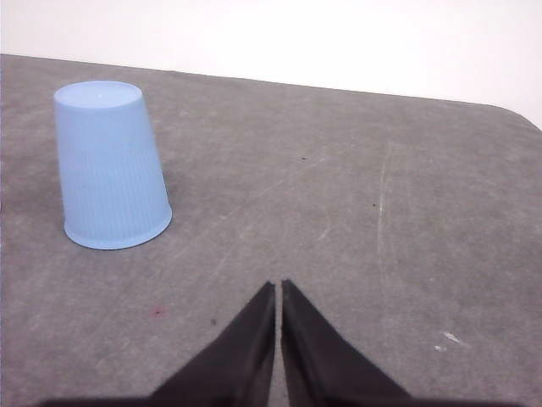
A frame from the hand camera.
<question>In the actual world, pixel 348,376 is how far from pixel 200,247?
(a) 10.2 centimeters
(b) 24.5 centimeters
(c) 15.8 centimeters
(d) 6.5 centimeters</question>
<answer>b</answer>
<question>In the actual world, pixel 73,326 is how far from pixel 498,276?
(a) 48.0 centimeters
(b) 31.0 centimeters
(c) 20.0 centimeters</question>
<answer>b</answer>
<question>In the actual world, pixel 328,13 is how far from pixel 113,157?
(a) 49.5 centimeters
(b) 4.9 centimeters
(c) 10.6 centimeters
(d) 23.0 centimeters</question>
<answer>a</answer>
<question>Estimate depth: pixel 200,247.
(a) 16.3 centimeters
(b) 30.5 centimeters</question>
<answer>b</answer>
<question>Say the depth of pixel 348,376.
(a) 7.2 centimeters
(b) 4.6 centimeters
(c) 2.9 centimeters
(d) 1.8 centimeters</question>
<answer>a</answer>
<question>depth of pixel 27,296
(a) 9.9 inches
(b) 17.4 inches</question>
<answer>a</answer>
